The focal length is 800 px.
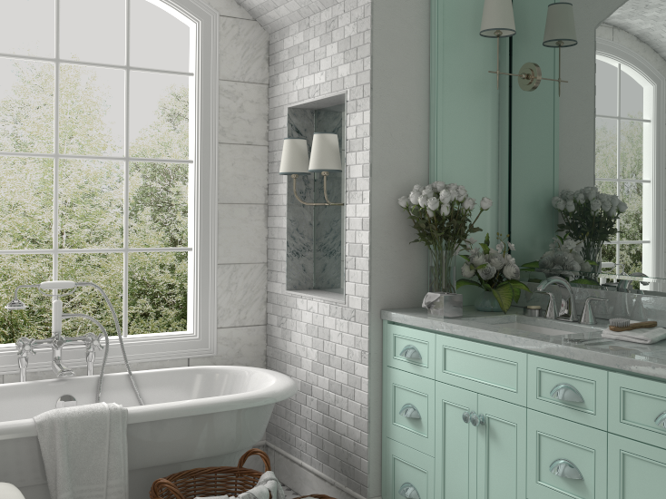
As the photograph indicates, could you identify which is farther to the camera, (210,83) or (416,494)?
(210,83)

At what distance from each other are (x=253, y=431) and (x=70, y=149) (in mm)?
6342

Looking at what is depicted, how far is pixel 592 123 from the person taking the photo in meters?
3.72

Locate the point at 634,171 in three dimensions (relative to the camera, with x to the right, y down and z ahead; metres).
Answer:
(1.34, -0.35, 3.51)

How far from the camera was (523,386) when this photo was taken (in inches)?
124

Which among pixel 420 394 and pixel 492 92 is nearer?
pixel 420 394

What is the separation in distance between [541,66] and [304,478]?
8.60ft

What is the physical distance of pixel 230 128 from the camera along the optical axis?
4.89 m

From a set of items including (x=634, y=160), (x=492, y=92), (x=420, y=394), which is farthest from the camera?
(x=492, y=92)

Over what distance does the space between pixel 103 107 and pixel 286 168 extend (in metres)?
5.68

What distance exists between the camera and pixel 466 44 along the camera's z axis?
13.6 ft

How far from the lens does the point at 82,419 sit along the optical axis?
3.42 m

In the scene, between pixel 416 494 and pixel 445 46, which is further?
pixel 445 46

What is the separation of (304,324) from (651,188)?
2.06 metres

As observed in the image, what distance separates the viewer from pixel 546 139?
3.99m

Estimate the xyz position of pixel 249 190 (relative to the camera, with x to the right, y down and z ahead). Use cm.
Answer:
(-52, -36, 497)

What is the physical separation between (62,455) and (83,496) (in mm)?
220

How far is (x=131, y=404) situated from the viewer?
436cm

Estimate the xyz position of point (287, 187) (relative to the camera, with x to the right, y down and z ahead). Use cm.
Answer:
(-27, -37, 478)

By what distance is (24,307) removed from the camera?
13.8 ft

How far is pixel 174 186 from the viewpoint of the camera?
999 centimetres

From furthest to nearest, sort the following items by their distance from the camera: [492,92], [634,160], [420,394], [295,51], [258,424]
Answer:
[295,51]
[492,92]
[258,424]
[420,394]
[634,160]

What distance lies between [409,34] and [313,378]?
1941 mm
